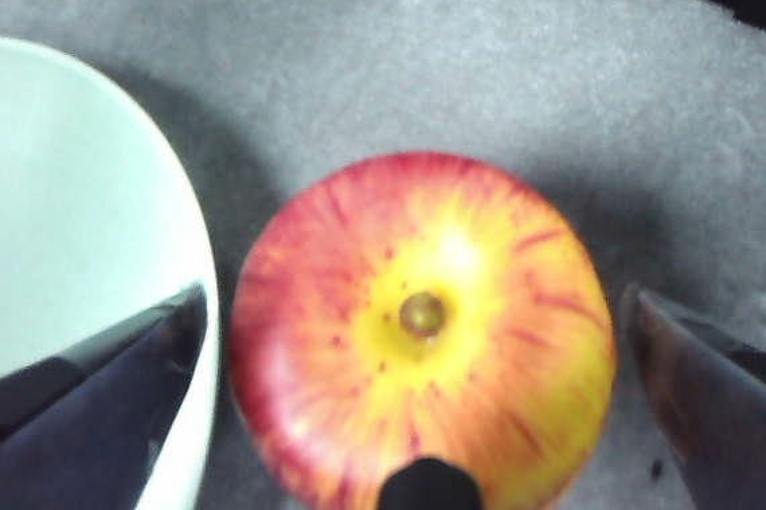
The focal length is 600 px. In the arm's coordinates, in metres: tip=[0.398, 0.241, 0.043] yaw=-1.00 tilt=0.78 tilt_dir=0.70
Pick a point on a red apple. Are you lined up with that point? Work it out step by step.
Red apple: at (516, 267)
Where the gripper would land if it went straight down: (418, 302)
Gap right in the picture ≈ 0.020 m
Gap up in the picture ≈ -0.002 m
Picture right, in the arm's axes = (cos(yaw), sin(yaw)) = (cos(-1.00), sin(-1.00)) = (0.540, -0.841)
Picture up, in the arm's axes = (-sin(yaw), cos(yaw)) = (0.841, 0.540)
Move = gap right · picture right + gap up · picture up = 0.020 · (0.540, -0.841) + (-0.002) · (0.841, 0.540) = (0.009, -0.018) m
Target = tip + move = (0.398, 0.241) + (0.009, -0.018) = (0.407, 0.223) m
Distance to move = √(0.009² + (-0.018)²) = 0.02012 m
Lined up (within 0.02 m)? 0.02012 ≥ 0.02, so no
